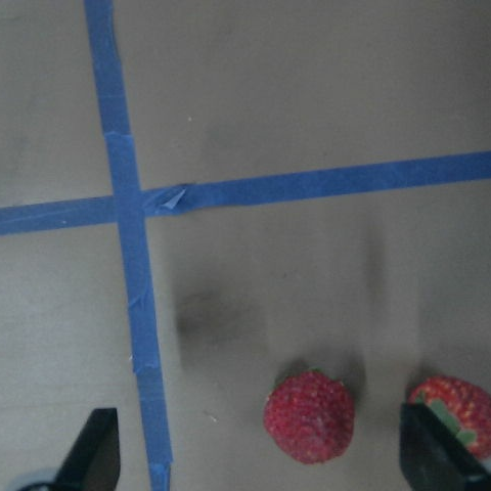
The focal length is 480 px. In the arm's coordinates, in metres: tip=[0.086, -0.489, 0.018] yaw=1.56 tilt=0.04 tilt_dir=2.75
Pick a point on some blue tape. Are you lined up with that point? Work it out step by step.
Blue tape: at (131, 219)
Going straight down, the gripper lands at: (252, 393)
Error right in the picture: about -0.044 m
Error up in the picture: about 0.069 m
Picture right, in the arm's axes = (cos(yaw), sin(yaw)) = (cos(1.56), sin(1.56)) = (0.011, 1.000)
Picture up, in the arm's axes = (-sin(yaw), cos(yaw)) = (-1.000, 0.011)
Move = error right * picture right + error up * picture up = -0.044 * (0.011, 1.000) + 0.069 * (-1.000, 0.011) = (-0.069, -0.043) m
New position = tip + move = (0.086, -0.489) + (-0.069, -0.043) = (0.017, -0.532) m
Length of the move = sqrt((-0.069)^2 + (-0.043)^2) = 0.081 m
Lined up (within 0.02 m)? 0.081 >= 0.02, so no
